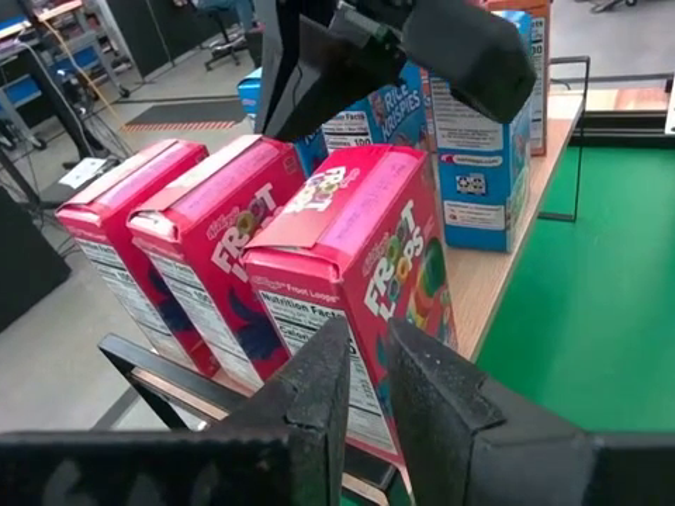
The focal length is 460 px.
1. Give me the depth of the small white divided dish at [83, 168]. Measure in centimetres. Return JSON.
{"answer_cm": null}
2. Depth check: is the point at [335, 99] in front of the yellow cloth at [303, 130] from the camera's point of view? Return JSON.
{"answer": null}
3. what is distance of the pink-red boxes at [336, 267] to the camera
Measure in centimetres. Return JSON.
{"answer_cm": 13.5}
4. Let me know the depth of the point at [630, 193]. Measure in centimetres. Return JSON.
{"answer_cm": 52.3}
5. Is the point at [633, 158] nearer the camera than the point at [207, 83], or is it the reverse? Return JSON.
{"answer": "point at [633, 158]"}
